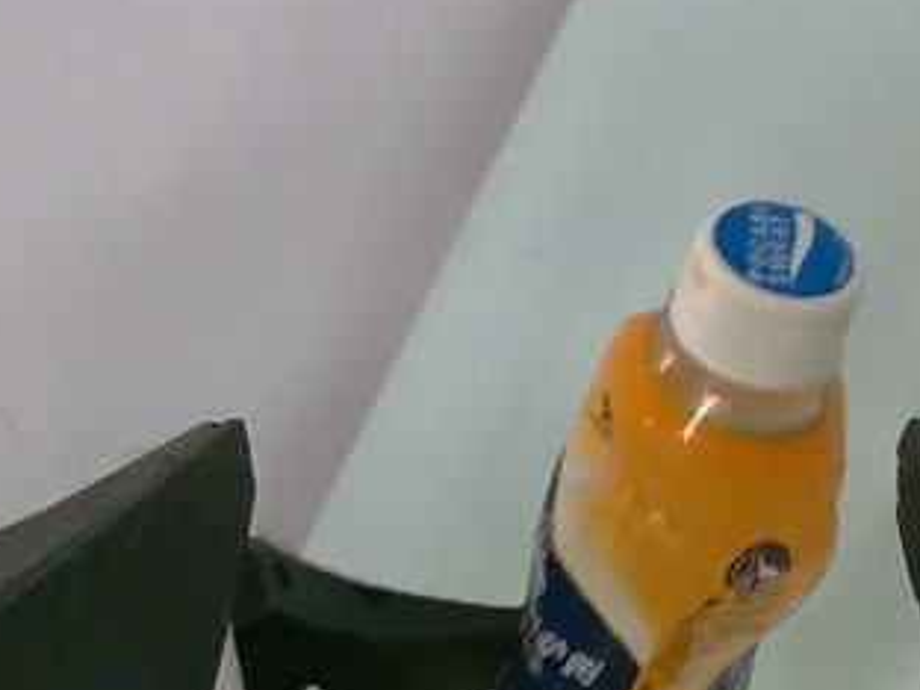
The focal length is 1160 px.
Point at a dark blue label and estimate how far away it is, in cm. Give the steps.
Position in the image: (779, 246)
Edges: (714, 226), (854, 273)
Size in the image = sqrt((854 - 714)**2 + (273 - 226)**2) = 148 px
Physical size ~ 2.4 cm
Depth = focal length * physical size / size in the image = 1160 * 2.4 / 148 = 18.8 cm
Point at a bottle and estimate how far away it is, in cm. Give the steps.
Position in the image: (688, 517)
Edges: (553, 487), (806, 594)
Size in the image = sqrt((806 - 553)**2 + (594 - 487)**2) = 275 px
Physical size ~ 5.3 cm
Depth = focal length * physical size / size in the image = 1160 * 5.3 / 275 = 22.4 cm
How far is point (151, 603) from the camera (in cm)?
11.6
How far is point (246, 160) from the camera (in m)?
0.807
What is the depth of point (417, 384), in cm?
81.0
